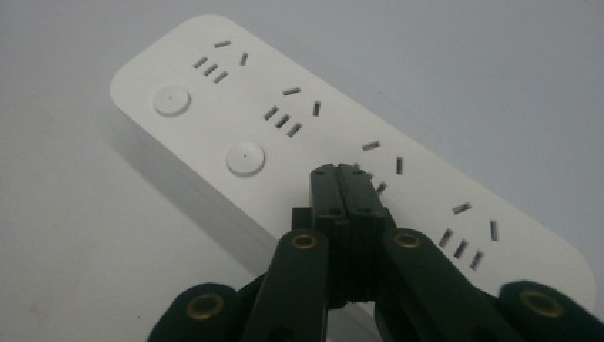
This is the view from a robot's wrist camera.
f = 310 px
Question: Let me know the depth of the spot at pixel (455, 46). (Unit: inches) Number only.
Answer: 7.6

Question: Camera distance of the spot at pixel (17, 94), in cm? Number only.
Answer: 16.2

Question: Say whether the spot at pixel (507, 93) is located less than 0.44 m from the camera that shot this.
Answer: yes

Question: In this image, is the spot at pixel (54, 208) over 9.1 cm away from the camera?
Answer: yes

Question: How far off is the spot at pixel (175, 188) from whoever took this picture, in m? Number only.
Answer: 0.147

